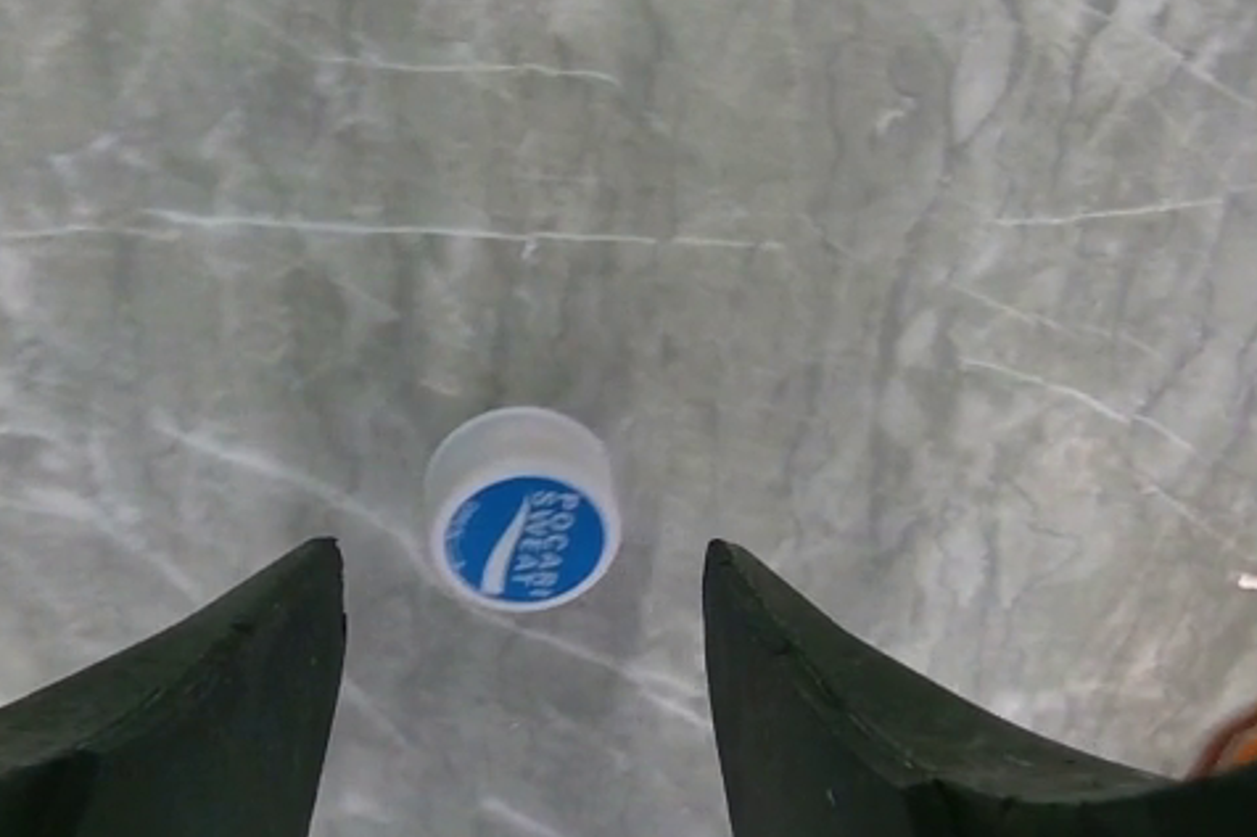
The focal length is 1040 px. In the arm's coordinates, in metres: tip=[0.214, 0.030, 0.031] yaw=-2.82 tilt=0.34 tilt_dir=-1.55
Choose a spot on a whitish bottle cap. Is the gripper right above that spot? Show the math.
Whitish bottle cap: pixel (521, 508)
Spot straight below the gripper: (514, 528)
Gap right in the picture ≈ 0.001 m
Gap up in the picture ≈ 0.004 m
Picture right, in the arm's axes = (cos(yaw), sin(yaw)) = (cos(-2.82), sin(-2.82)) = (-0.949, -0.316)
Picture up, in the arm's axes = (-sin(yaw), cos(yaw)) = (0.316, -0.949)
Move = gap right × picture right + gap up × picture up = 0.001 × (-0.949, -0.316) + 0.004 × (0.316, -0.949) = (0.000, -0.004) m
Goal = tip + move = (0.214, 0.030) + (0.000, -0.004) = (0.214, 0.026) m
Distance to move = √(0.000² + (-0.004)²) = 0.004 m
Lined up (within 0.02 m)? 0.004 < 0.02, so yes
